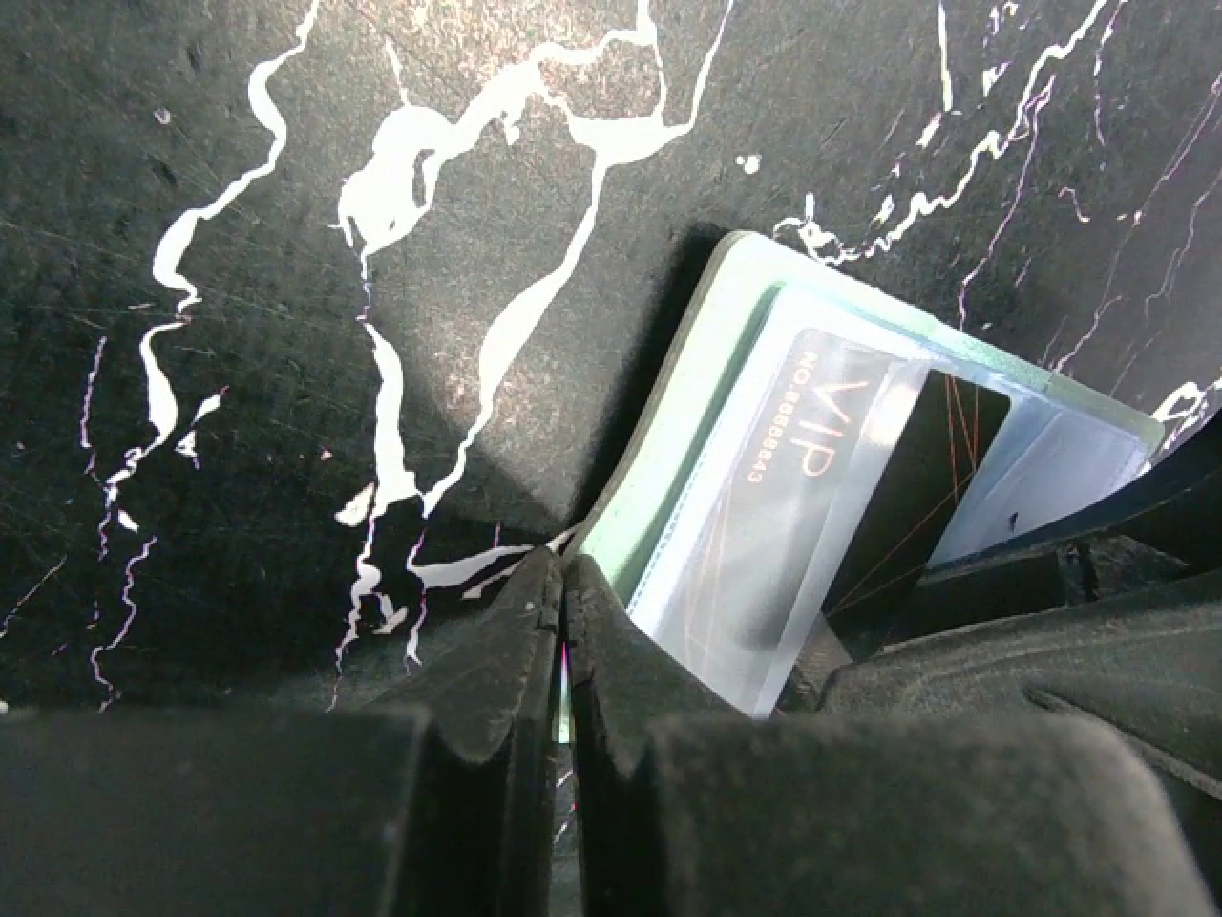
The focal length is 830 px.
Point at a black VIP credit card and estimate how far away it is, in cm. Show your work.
Position in the image: (961, 411)
Edge pixels: (845, 640), (973, 384)
Apparent span = √((973 − 845)² + (640 − 384)²) = 286 px
Physical span ≈ 6.0 cm
Distance = focal length × physical span ÷ apparent span = 830 × 6.0 ÷ 286 = 17.4 cm
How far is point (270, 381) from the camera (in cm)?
11.5
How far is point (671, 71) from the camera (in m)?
0.12
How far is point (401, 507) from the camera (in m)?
0.13
